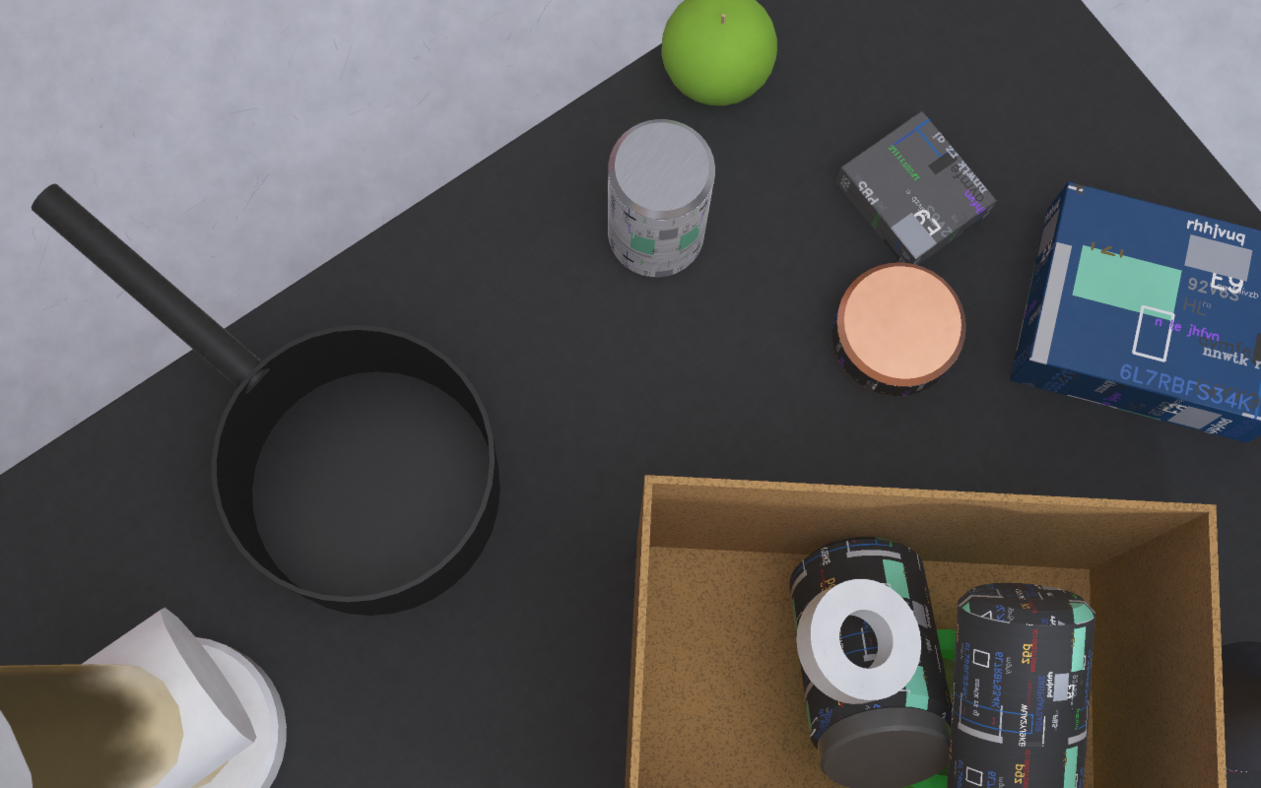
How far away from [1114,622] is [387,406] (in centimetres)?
48.5

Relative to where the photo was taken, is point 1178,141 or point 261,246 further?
point 261,246

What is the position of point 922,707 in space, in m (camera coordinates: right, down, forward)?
(0.162, 0.174, 0.905)

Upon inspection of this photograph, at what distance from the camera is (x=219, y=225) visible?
5.753ft

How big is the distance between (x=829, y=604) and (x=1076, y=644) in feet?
0.425

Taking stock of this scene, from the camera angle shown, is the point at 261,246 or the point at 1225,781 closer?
the point at 1225,781

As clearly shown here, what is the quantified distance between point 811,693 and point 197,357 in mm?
469

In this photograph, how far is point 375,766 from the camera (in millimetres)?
1034

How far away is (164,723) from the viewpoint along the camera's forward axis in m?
0.824

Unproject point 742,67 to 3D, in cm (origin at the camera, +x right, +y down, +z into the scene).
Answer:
(7.4, -21.7, 108.7)

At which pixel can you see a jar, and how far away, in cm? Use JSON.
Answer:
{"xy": [896, 721], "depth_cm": 89.3}

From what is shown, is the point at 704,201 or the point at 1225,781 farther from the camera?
the point at 704,201

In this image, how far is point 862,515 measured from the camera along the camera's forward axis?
3.015 ft

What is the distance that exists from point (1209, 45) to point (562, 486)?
1109mm

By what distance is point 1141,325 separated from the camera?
1055 mm

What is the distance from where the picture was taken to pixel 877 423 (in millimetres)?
1093

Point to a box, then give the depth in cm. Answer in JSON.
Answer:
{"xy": [915, 190], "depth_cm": 110.2}

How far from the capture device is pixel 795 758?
103.6 centimetres

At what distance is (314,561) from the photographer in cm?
106.1
